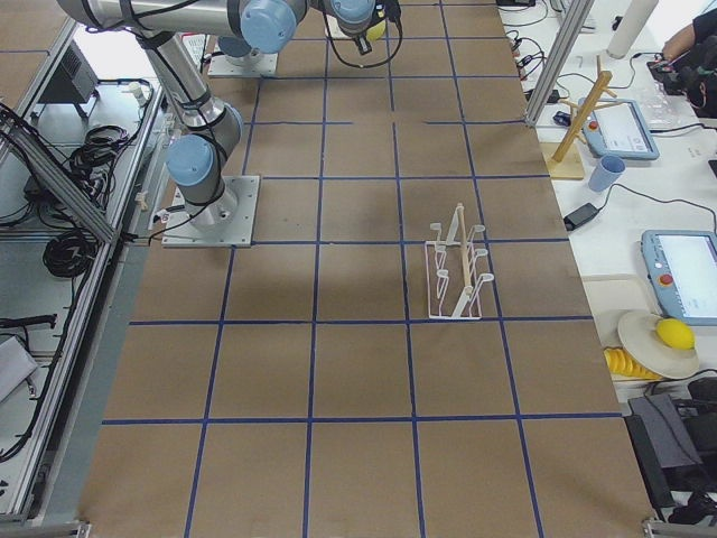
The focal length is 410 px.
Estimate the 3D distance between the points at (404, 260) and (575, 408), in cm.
54.1
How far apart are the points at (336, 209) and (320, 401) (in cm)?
55.7
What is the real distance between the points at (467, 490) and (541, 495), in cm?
15.4
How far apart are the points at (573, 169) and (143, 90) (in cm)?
236.9
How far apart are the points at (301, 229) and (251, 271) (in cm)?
19.0
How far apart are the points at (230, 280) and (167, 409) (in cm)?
34.8
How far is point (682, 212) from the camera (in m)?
1.318
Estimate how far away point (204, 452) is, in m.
0.912
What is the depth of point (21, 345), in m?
1.673
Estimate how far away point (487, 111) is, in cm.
144.6
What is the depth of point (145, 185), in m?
2.308
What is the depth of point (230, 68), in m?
1.553
